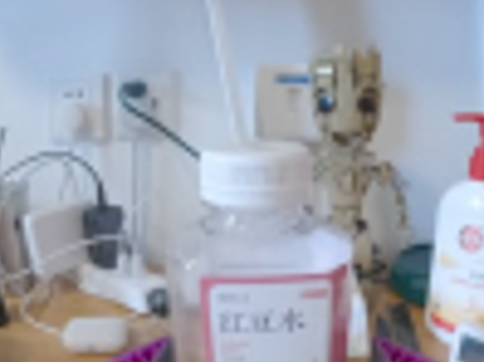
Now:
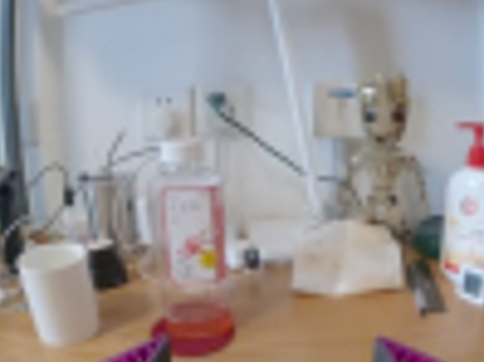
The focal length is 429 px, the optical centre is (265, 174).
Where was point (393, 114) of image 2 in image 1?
[359, 103]
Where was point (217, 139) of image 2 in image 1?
[135, 142]
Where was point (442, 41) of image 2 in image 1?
[430, 17]
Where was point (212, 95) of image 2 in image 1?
[128, 84]
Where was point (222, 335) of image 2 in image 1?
out of view
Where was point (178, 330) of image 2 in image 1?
out of view
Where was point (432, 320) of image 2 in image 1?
out of view
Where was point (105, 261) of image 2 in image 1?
out of view
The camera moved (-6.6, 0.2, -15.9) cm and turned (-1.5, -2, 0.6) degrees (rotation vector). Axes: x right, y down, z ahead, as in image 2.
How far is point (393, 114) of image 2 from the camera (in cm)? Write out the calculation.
Match in image 1: (359, 103)
Lens distortion: too large to triangulate
Estimated depth ≈ 51.1 cm
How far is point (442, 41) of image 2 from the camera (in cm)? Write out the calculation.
Match in image 1: (430, 17)
Lens distortion: too large to triangulate
Estimated depth ≈ 64.0 cm
